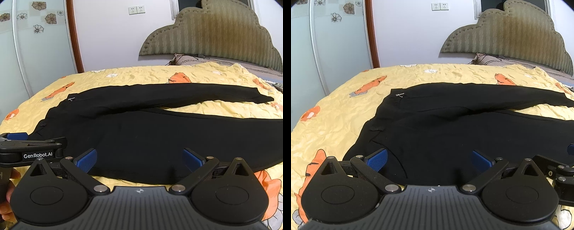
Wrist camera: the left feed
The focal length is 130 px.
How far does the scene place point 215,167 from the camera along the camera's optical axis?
0.08 m

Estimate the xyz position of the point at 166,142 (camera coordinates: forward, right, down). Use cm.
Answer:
(23.4, 4.7, 4.4)

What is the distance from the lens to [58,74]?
3.758 feet

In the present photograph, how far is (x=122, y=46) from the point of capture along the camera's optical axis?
1.32m

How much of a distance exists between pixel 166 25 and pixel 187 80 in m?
1.04

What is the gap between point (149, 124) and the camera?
0.27 metres

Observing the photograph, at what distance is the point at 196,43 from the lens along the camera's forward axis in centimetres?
116.0

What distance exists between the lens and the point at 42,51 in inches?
33.40

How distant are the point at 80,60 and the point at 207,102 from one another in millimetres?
1590

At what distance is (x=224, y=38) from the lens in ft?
3.42

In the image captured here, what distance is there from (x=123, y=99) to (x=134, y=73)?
367 mm

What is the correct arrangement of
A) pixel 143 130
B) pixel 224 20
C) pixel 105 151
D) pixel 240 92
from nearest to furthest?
pixel 105 151 < pixel 143 130 < pixel 240 92 < pixel 224 20

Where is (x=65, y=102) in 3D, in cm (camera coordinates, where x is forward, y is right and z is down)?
(39.9, -26.1, -5.6)

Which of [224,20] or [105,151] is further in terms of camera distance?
[224,20]

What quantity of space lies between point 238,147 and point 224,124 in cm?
7.4

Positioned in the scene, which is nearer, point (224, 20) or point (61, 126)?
point (61, 126)

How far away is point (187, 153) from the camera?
0.382 ft

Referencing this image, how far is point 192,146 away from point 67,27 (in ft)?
5.67

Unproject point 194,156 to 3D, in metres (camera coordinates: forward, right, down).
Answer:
(0.105, 0.046, 0.033)

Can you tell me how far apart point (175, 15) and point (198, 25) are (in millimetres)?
272

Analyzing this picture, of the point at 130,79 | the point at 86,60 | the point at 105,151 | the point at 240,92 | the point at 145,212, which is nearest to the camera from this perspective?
the point at 145,212

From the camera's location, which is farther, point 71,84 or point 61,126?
point 71,84

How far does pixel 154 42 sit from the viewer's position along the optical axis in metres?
1.23
